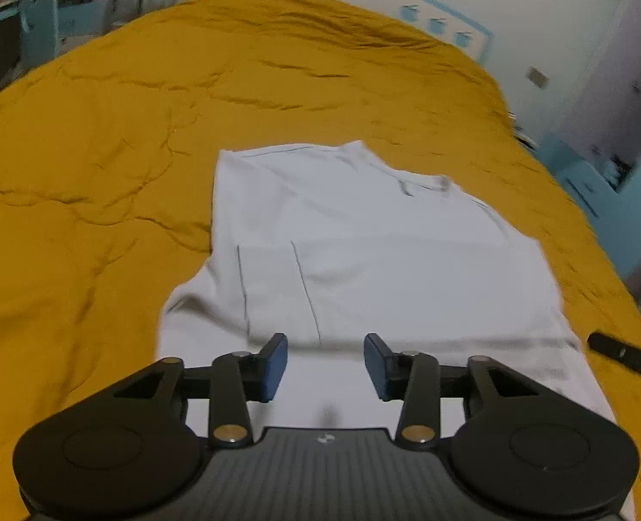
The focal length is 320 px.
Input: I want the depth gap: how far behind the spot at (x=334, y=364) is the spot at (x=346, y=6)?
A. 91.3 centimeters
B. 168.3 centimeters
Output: A.
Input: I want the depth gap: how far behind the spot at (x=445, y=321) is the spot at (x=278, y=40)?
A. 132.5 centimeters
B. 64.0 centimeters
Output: B.
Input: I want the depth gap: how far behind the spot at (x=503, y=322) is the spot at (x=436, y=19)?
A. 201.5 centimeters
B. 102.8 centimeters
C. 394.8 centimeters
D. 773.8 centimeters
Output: B.
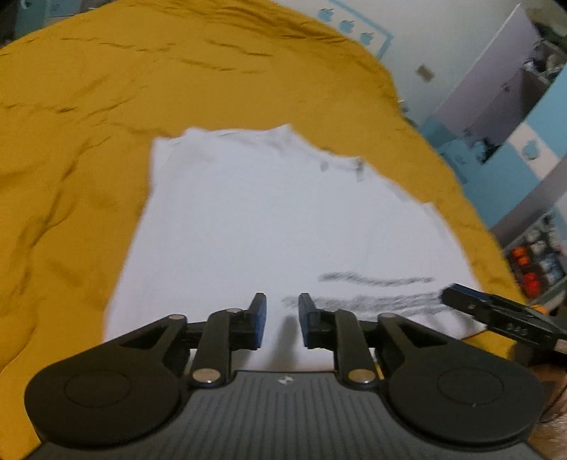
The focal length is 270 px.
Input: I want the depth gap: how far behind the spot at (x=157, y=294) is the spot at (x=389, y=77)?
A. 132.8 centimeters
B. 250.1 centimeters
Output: A.
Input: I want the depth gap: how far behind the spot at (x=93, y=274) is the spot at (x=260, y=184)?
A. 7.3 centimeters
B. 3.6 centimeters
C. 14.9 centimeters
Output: C.
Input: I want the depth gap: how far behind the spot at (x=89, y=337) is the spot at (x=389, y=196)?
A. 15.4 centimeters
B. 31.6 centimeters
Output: B.
